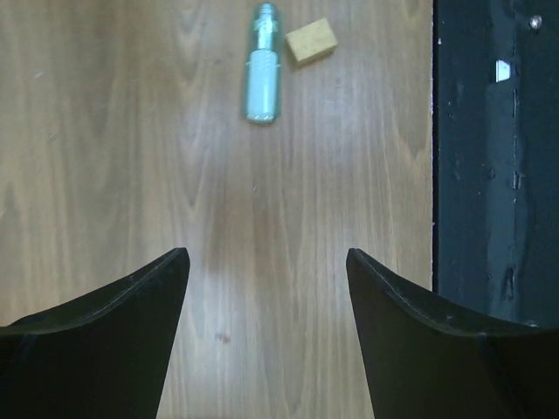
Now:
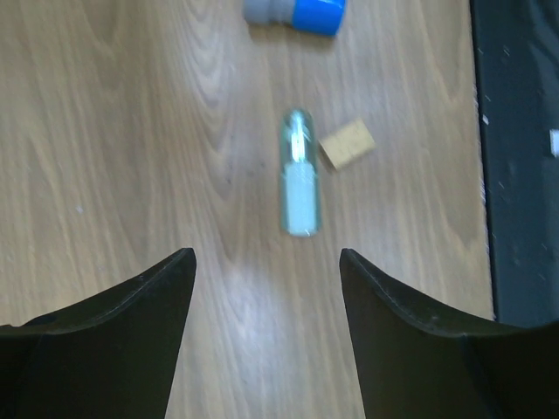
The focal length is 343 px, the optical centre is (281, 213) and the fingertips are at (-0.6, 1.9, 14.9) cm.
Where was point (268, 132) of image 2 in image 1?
[238, 25]
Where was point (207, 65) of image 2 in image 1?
out of view
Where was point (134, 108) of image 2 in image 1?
out of view
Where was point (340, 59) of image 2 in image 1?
out of view
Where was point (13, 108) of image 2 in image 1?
out of view
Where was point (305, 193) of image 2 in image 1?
[267, 79]
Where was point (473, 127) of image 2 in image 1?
[428, 45]
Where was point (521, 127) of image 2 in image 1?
[471, 52]
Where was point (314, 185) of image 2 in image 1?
[277, 73]
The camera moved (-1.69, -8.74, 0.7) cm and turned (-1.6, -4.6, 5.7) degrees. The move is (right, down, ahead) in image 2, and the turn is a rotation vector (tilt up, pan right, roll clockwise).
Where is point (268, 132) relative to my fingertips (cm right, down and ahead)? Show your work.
Match in image 1: (238, 25)
Lens distortion: small
With the camera's turn undone = (238, 25) rotated by (1.6, 4.6, -5.7) degrees = (246, 18)
Shift in y = 18 - 132 = -114 px
Pixels from centre = 18 - 213 = -195 px
Depth = (focal length * move down - pixels from centre * move ahead) / shift = (343 * (-8.74) - (-195) * 0.7) / (-114) = (-2997.82 - (-136.5)) / (-114) = -2861.32 / (-114) = 25.1 cm
Right of the camera = (x - centre x) * depth / focal length = (268 - 281) * 25.1 / 343 = -1.0 cm
Down from the camera = (y - centre y) * depth / focal length = (132 - 213) * 25.1 / 343 = -5.9 cm
Offset = (right, down, depth) - fingertips = (-1.0, -5.9, 25.1) - (-0.6, 1.9, 14.9) = (-0.4, -7.8, 10.2) cm
Between the fingers? no
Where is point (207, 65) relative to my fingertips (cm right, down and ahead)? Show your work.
Match in image 1: out of view, so can't triangulate
Depth ~ 24.1 cm
Right of the camera = (x - centre x) * depth / focal length = (207 - 281) * 24.1 / 343 = -5.2 cm
Down from the camera = (y - centre y) * depth / focal length = (65 - 213) * 24.1 / 343 = -10.4 cm
Offset = (right, down, depth) - fingertips = (-5.2, -10.4, 24.1) - (-0.6, 1.9, 14.9) = (-4.6, -12.3, 9.2) cm
Between the fingers? no
